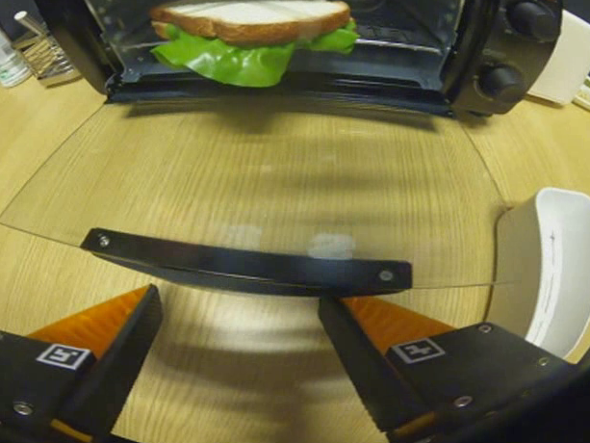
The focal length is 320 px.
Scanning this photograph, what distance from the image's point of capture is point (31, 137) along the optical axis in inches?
10.28

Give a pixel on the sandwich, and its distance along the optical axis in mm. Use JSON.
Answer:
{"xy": [253, 33], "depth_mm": 135}

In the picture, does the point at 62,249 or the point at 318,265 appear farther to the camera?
the point at 62,249

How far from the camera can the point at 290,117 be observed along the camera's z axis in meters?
0.244

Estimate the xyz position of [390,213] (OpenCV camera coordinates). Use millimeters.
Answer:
(63, -5, 203)

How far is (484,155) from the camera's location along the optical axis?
0.220 m

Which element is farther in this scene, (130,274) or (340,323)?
(130,274)

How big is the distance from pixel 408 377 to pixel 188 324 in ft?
0.461

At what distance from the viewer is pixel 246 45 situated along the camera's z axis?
0.466 ft

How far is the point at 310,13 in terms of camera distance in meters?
0.142

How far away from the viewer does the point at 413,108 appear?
0.702 feet

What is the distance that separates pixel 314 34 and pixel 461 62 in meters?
0.111

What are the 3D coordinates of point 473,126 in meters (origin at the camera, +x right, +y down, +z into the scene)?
(0.161, -0.087, 0.234)

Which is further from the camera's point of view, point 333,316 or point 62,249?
point 62,249

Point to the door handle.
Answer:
[248,264]

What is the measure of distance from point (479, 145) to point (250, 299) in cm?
22.2

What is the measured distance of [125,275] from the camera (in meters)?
0.189

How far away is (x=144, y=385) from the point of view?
158mm

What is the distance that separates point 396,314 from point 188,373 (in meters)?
0.127

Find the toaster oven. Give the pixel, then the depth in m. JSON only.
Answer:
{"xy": [306, 87], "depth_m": 0.225}
